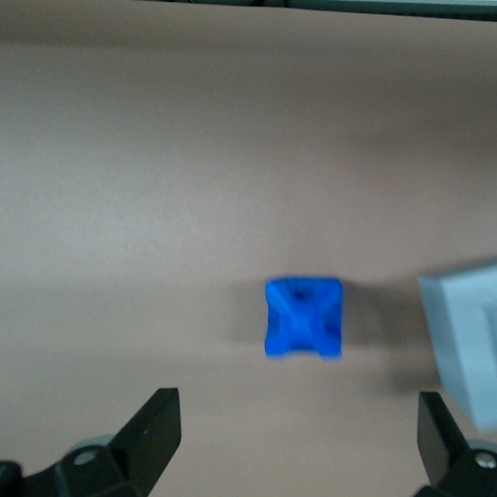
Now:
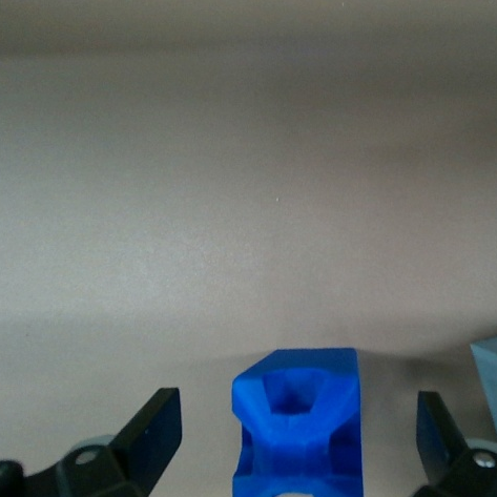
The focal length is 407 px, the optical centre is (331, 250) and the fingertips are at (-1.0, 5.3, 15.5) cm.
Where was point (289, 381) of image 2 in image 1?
[298, 287]
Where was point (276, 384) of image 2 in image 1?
[291, 287]
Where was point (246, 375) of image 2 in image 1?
[273, 278]
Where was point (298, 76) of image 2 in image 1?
[305, 76]
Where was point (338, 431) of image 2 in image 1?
[328, 311]
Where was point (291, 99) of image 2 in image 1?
[299, 94]
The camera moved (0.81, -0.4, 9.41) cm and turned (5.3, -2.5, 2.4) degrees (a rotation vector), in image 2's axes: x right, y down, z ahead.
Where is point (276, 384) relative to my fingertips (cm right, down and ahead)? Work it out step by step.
Same point in image 1: (291, 287)
Lens distortion: small
With the camera's turn undone = (291, 287) rotated by (-5.3, 2.5, -2.4) degrees = (311, 326)
Disparity in y = 326 - 384 = -58 px
Pixels from centre = 326 - 250 = 76 px
Depth = (focal length · move down - pixels from centre · move ahead) / disparity = (407 · (-0.4) - 76 · 9.41) / (-58) = (-162.8 - 715.16) / (-58) = -877.96 / (-58) = 15.1 cm
Right of the camera = (x - centre x) · depth / focal length = (276 - 331) · 15.1 / 407 = -2.0 cm
Down from the camera = (y - centre y) · depth / focal length = (384 - 250) · 15.1 / 407 = 5.0 cm
From the fingertips = (right, down, depth) - fingertips = (-2.0, 5.0, 15.1) - (-1.0, 5.3, 15.5) = (-1.0, -0.3, -0.4) cm
Would closing now pinch that exact spot? yes
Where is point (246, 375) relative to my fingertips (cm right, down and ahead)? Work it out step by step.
Same point in image 1: (273, 278)
Lens distortion: small
With the camera's turn undone = (273, 278) rotated by (-5.3, 2.5, -2.4) degrees = (293, 318)
Disparity in y = 318 - 375 = -57 px
Pixels from centre = 318 - 250 = 68 px
Depth = (focal length · move down - pixels from centre · move ahead) / disparity = (407 · (-0.4) - 68 · 9.41) / (-57) = (-162.8 - 639.88) / (-57) = -802.68 / (-57) = 14.1 cm
Right of the camera = (x - centre x) · depth / focal length = (246 - 331) · 14.1 / 407 = -2.9 cm
Down from the camera = (y - centre y) · depth / focal length = (375 - 250) · 14.1 / 407 = 4.3 cm
From the fingertips = (right, down, depth) - fingertips = (-2.9, 4.3, 14.1) - (-1.0, 5.3, 15.5) = (-1.9, -1.0, -1.4) cm
Would closing now pinch that exact spot? maybe
